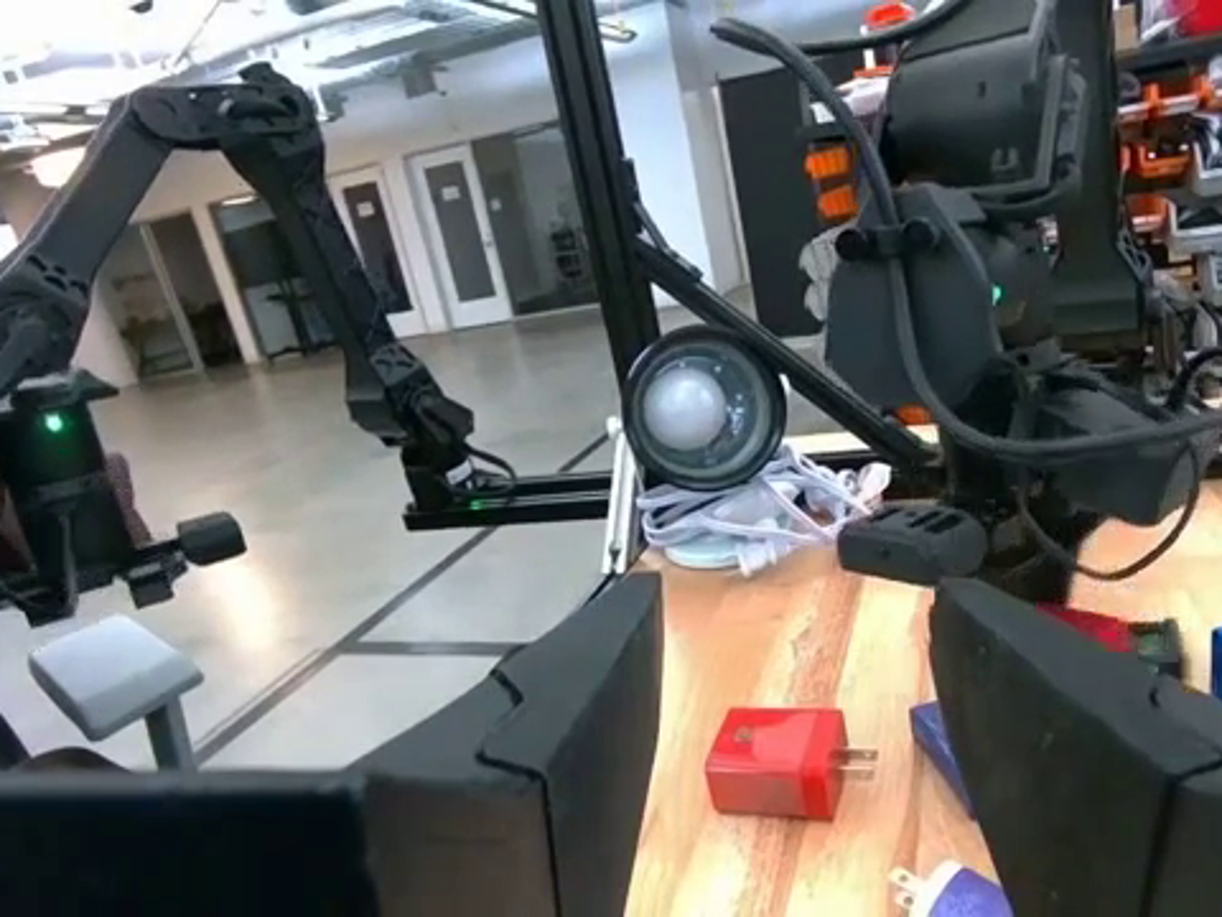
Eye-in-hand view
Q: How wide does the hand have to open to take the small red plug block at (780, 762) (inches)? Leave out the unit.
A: 1.9
